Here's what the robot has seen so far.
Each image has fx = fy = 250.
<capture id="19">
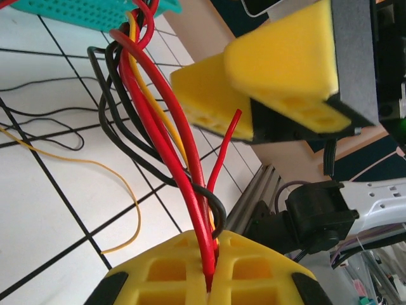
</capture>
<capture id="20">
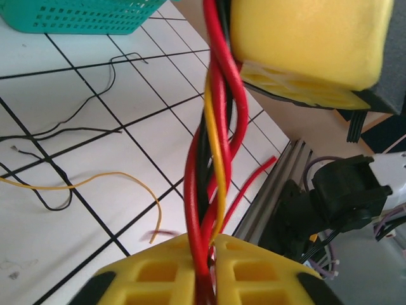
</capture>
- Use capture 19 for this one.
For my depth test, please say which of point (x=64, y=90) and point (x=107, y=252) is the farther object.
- point (x=64, y=90)
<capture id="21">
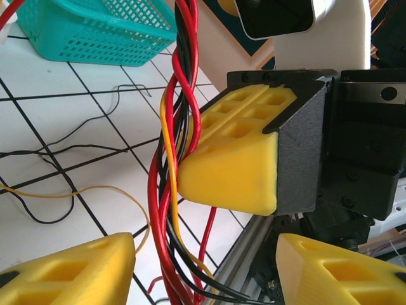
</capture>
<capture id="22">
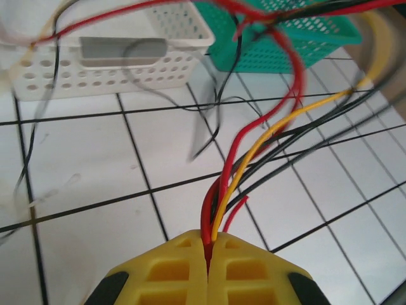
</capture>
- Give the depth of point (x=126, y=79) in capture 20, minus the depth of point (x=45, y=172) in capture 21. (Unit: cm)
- 12 cm
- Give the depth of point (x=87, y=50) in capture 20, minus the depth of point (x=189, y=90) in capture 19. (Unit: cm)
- 23 cm
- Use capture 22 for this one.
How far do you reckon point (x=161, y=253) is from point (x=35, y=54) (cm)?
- 21 cm
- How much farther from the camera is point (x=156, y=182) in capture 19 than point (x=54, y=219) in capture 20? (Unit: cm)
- 10 cm
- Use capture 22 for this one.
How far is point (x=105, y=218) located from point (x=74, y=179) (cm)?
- 5 cm
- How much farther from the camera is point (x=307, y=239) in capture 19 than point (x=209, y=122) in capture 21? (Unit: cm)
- 23 cm
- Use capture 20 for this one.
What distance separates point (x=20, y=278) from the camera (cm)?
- 18 cm
